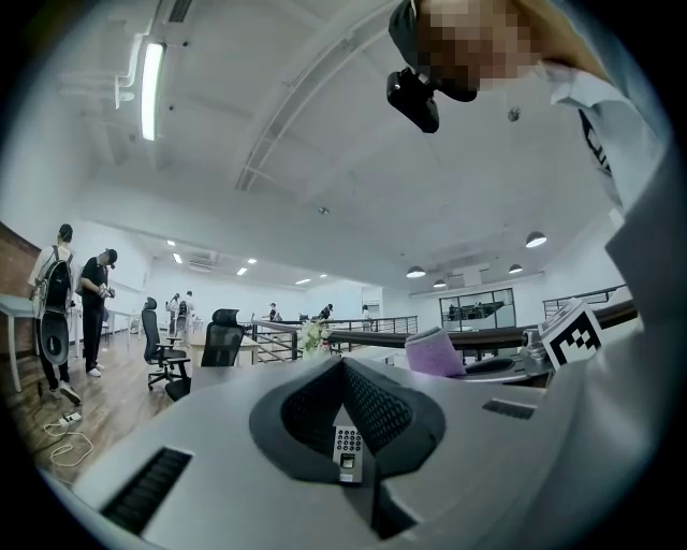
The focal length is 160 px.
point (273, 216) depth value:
309.9 centimeters
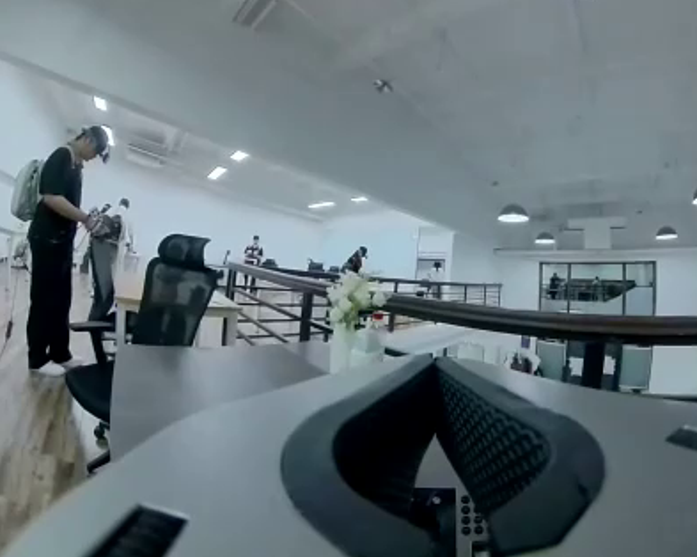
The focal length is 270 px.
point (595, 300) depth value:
451.7 centimeters
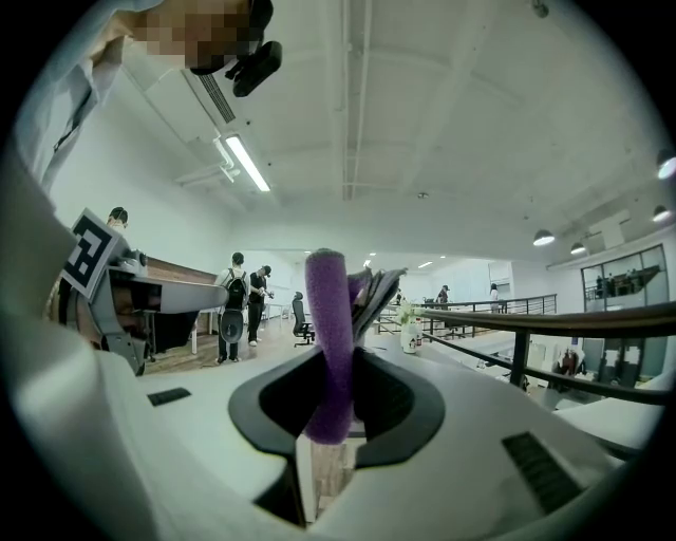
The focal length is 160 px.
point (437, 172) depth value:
272.3 centimeters
